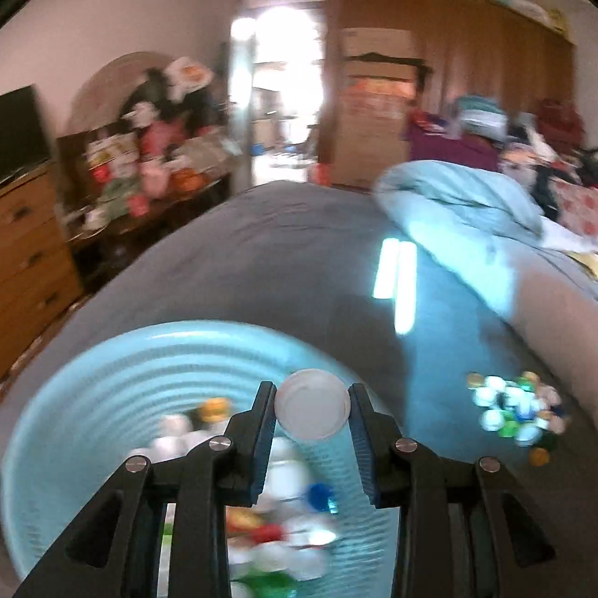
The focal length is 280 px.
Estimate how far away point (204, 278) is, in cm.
54.3
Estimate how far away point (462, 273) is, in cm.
62.0
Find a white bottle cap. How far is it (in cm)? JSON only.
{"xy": [313, 399], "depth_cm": 11.2}
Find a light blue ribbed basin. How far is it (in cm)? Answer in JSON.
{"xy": [100, 407], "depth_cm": 23.3}
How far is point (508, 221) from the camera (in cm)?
76.4
